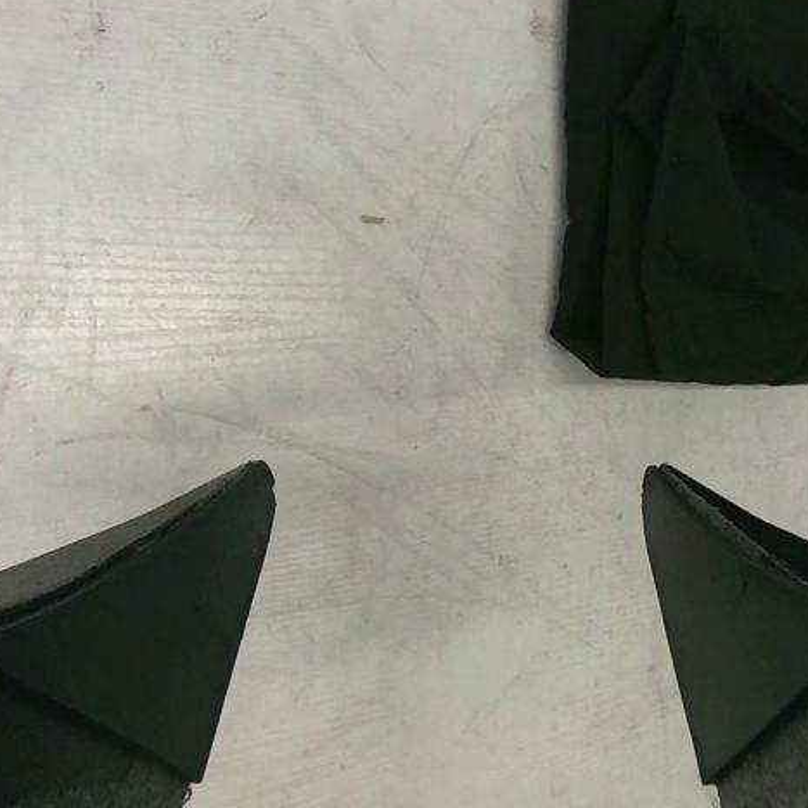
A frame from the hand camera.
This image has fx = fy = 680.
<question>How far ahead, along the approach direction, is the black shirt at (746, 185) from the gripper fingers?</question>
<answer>19.7 centimetres</answer>
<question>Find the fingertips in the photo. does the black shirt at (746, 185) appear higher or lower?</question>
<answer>higher</answer>
